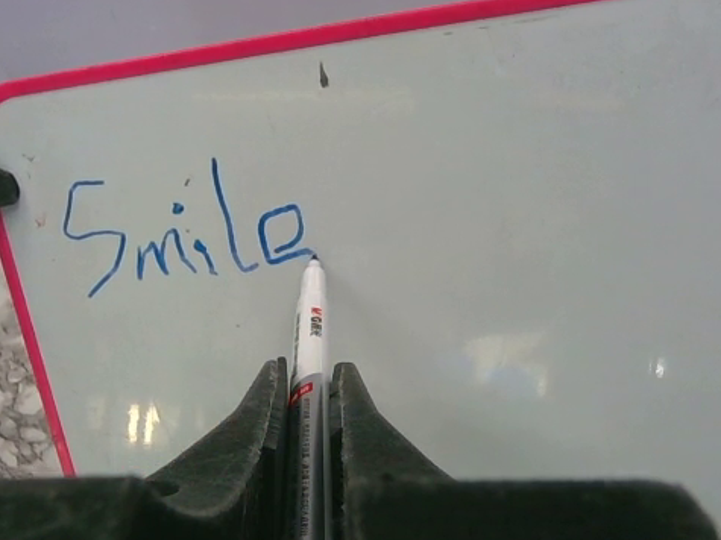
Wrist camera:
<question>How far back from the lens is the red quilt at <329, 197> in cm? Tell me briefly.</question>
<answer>The camera can't see the red quilt from here.</answer>
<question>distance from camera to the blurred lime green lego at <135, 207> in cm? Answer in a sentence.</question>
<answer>This image doesn't seem to have a blurred lime green lego in it.</answer>
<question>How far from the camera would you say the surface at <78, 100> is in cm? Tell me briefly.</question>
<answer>The surface at <78, 100> is at a depth of 21.1 cm.</answer>
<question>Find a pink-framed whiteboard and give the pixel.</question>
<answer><535, 205></answer>
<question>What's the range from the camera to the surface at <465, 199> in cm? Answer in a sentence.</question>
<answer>Judging by eye, the surface at <465, 199> is 18.9 cm from the camera.</answer>
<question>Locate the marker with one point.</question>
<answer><307, 329></answer>
